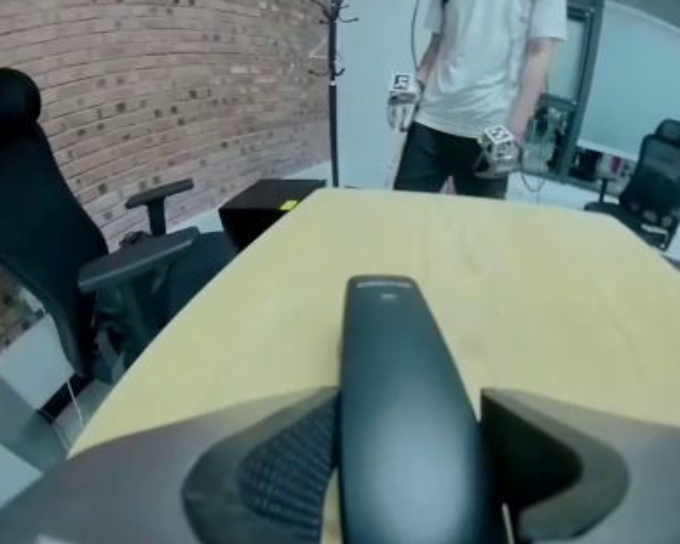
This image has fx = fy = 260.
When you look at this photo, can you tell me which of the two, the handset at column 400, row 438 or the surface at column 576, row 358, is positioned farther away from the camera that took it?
the surface at column 576, row 358
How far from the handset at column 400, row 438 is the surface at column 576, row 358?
0.156 meters
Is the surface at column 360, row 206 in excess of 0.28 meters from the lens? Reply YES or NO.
YES
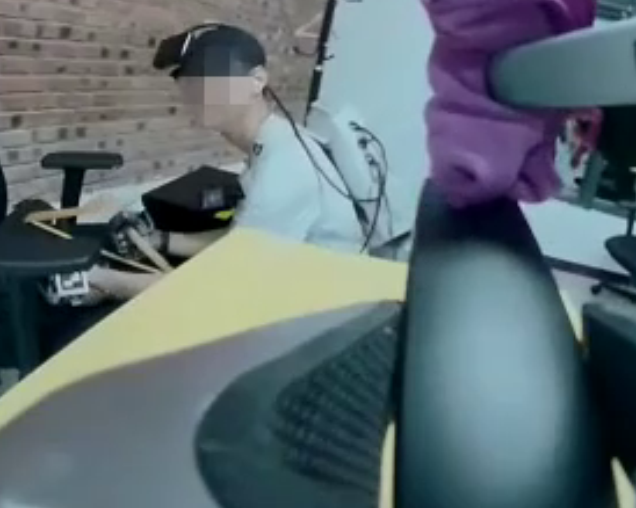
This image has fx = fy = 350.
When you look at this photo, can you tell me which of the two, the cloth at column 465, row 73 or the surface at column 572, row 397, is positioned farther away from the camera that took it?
the cloth at column 465, row 73
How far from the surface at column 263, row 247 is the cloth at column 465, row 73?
0.533 meters
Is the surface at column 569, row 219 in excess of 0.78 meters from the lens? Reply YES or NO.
YES
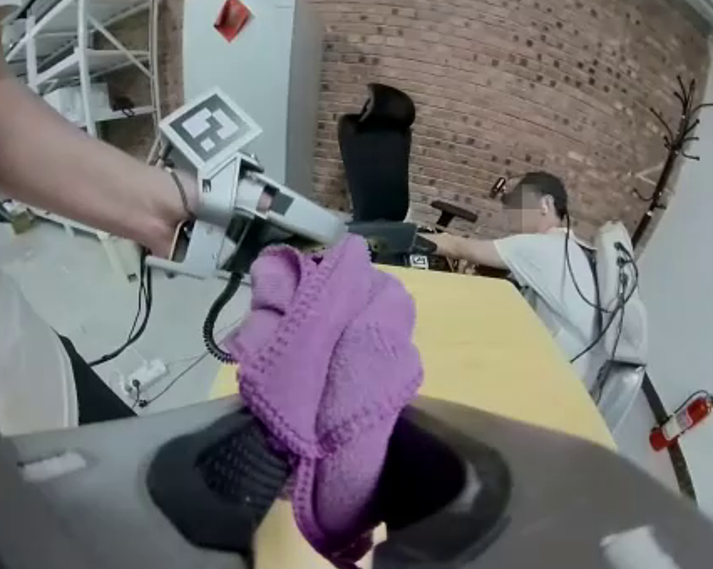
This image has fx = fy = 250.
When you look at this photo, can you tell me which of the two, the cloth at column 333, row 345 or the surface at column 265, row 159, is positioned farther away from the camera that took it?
the surface at column 265, row 159
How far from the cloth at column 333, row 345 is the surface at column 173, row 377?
1.199 meters
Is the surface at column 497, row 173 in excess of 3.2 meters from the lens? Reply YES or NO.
NO
